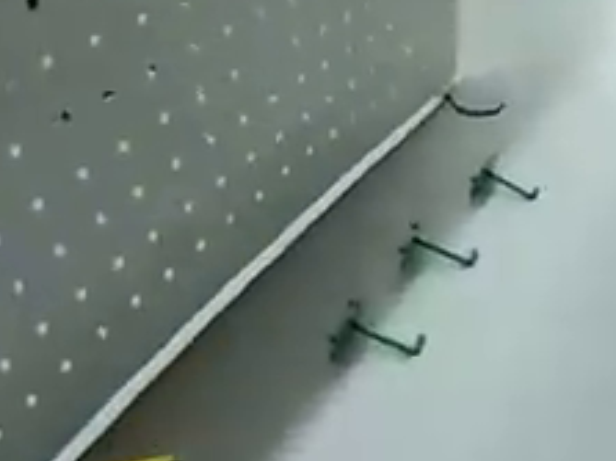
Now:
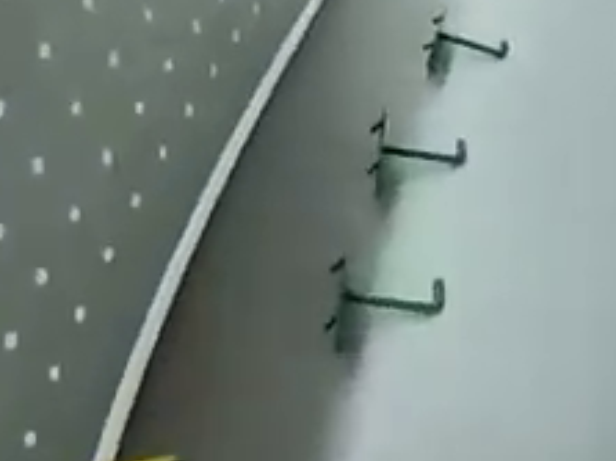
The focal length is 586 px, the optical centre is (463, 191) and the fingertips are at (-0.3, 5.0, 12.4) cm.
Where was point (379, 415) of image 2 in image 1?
[343, 421]
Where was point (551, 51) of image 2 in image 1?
[574, 202]
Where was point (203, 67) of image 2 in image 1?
[278, 166]
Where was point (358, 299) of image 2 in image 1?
[361, 329]
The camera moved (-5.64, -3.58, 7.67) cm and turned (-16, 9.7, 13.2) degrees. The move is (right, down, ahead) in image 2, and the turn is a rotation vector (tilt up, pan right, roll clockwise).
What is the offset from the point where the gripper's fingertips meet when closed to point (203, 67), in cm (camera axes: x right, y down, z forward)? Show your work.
In image 1: (278, 166)
Lens distortion: too large to triangulate
Depth by eye ≈ 24.5 cm
Right of the camera ≈ -11.9 cm
Down from the camera ≈ -5.7 cm
Offset = (right, down, depth) − fingertips = (-11.9, -5.7, 24.5) − (-0.3, 5.0, 12.4) = (-11.6, -10.7, 12.1) cm
Between the fingers? no
